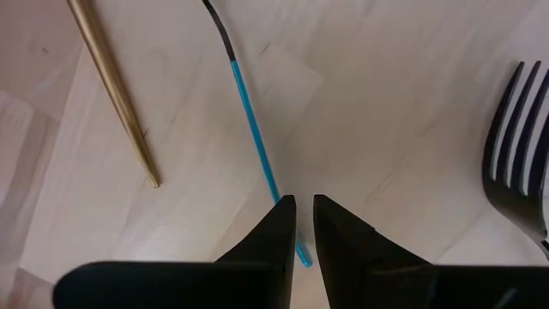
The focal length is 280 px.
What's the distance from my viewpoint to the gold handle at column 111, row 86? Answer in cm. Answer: 11.9 cm.
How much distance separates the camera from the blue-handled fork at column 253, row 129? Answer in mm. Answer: 119 mm.
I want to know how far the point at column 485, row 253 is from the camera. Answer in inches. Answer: 5.2 in.
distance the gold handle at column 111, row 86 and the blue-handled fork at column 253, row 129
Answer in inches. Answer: 2.5 in.
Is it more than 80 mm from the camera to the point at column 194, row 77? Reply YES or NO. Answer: YES.
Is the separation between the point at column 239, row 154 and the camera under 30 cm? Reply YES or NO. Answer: YES.
